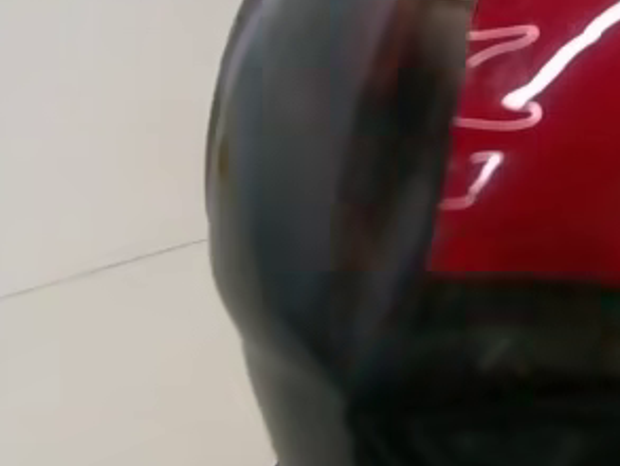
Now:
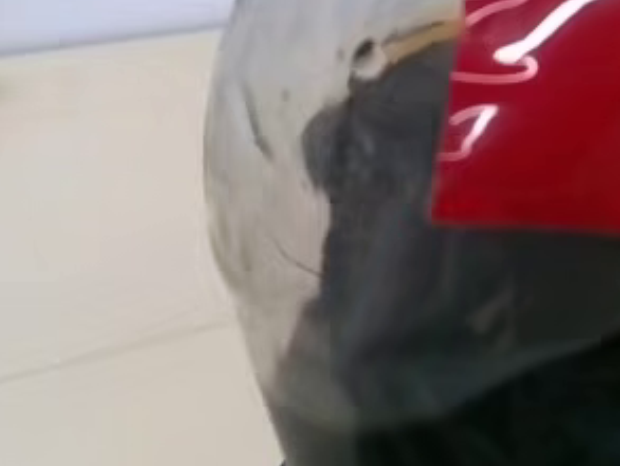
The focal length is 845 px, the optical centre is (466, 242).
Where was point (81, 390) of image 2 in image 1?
out of view
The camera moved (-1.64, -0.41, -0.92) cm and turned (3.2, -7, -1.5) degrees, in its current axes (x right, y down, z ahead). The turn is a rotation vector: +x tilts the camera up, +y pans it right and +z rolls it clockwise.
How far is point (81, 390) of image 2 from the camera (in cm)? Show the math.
Same point in image 1: out of view, so can't triangulate
Depth ≈ 24.9 cm
